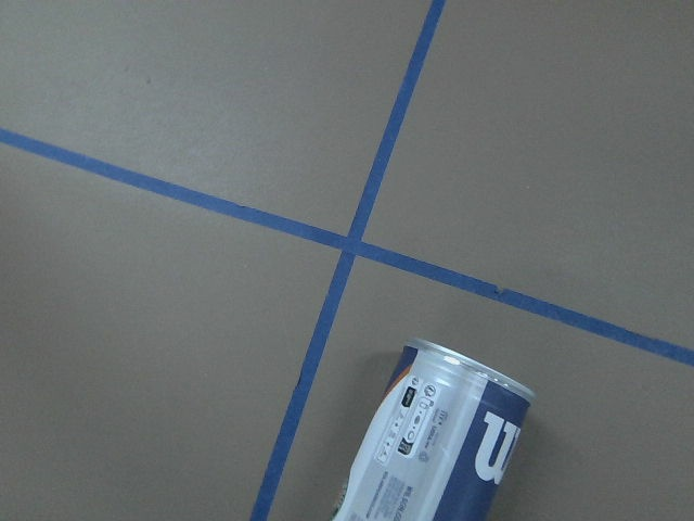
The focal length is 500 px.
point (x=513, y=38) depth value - 376 millimetres
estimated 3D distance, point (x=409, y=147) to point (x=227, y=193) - 134 millimetres
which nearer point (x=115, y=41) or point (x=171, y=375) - point (x=171, y=375)
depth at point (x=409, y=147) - 360 millimetres
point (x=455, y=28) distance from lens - 379 millimetres
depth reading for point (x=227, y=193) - 357 millimetres
